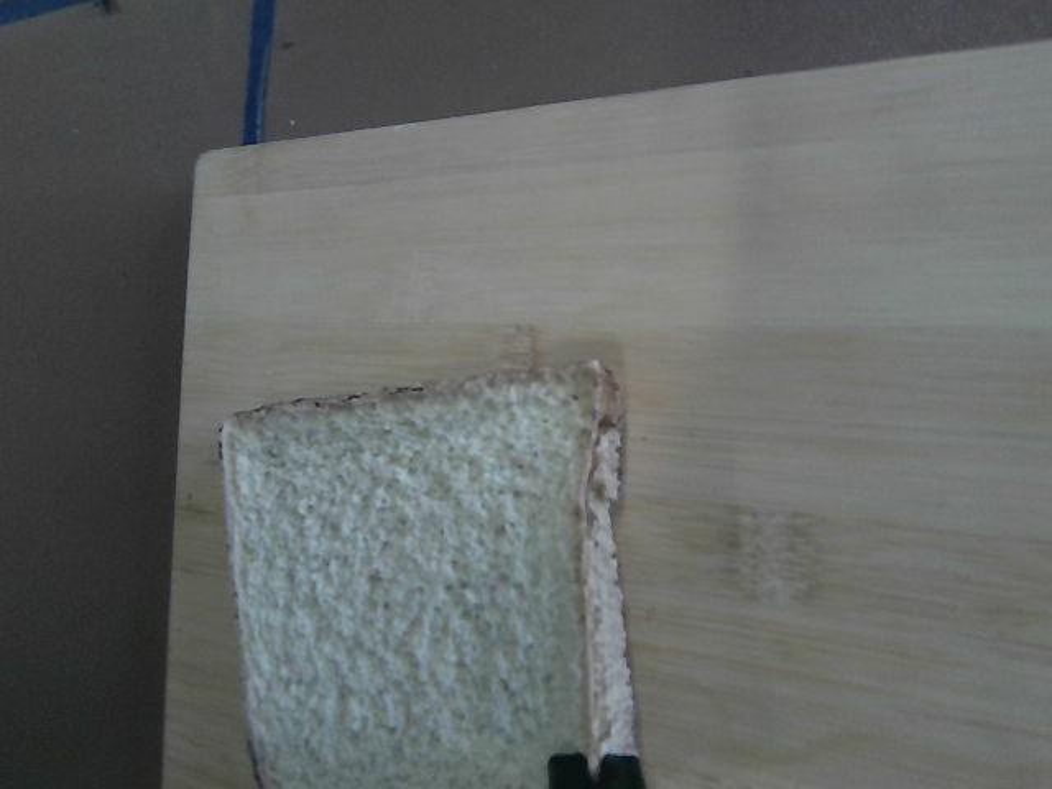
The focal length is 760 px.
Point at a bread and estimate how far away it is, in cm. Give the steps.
Position in the image: (424, 566)
Edge pixels: (239, 607), (615, 569)
Apparent size = sqrt((615 - 239)**2 + (607 - 569)**2) = 378 px
True size ~ 8.7 cm
Depth = focal length * true size / apparent size = 760 * 8.7 / 378 = 17.5 cm
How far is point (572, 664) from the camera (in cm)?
15.4
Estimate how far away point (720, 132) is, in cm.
17.1
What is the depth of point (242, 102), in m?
0.252
